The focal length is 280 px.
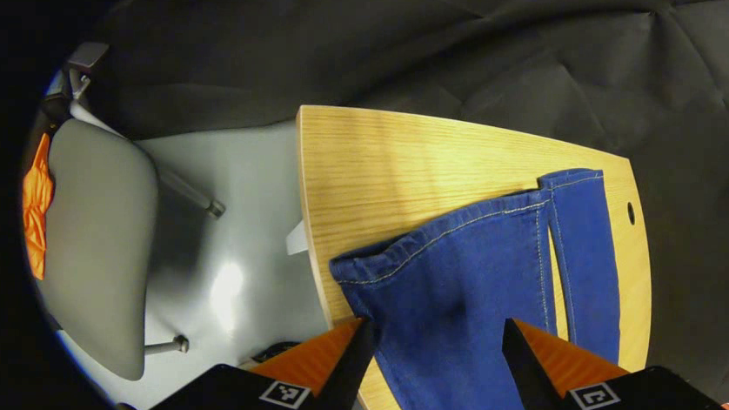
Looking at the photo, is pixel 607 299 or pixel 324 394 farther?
pixel 607 299

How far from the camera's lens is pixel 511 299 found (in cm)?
21.2

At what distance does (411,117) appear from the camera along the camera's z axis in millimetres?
220

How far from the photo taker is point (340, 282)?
165mm

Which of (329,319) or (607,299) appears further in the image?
(607,299)

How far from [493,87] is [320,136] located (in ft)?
3.007

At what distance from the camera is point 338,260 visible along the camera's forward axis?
16.6 cm

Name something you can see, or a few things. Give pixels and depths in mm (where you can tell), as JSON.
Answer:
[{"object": "wooden table", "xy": [404, 160], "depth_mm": 209}, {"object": "grey chair", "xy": [96, 238]}]

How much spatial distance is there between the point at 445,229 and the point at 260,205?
81.5 cm

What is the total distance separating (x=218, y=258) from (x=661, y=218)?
1.383 meters

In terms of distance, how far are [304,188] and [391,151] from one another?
74mm

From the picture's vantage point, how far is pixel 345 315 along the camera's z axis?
163 mm

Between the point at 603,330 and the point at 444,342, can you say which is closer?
the point at 444,342

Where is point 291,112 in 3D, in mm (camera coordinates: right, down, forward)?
(-270, -358, 911)

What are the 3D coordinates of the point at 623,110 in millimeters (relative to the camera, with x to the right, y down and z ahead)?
(729, -337, 505)

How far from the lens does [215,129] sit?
851 mm

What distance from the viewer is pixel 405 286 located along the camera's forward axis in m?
0.175

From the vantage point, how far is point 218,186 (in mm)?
860
